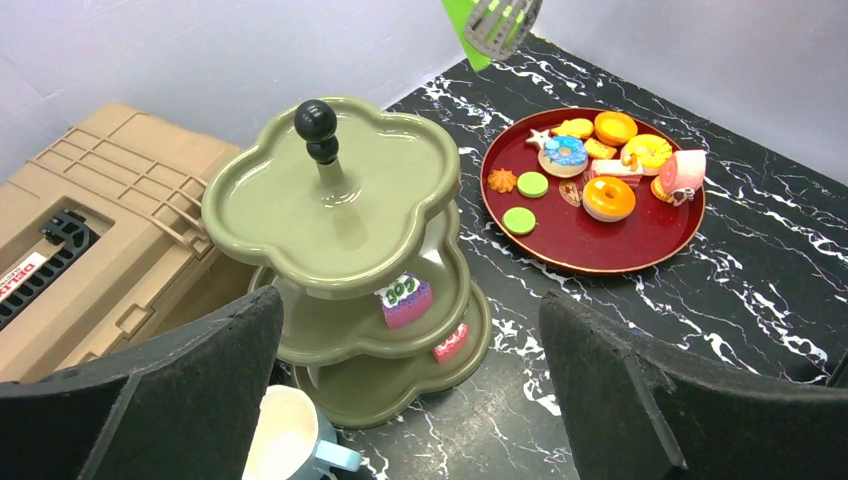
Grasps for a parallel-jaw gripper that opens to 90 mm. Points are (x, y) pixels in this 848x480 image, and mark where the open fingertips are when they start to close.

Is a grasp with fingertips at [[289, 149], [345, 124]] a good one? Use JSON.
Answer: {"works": true}

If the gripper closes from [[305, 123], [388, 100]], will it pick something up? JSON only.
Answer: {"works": false, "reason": "slips"}

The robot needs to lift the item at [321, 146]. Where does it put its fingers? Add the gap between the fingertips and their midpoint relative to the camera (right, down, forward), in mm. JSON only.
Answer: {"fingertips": [[281, 170], [361, 118]], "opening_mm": 72, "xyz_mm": [-67, -72, 310]}

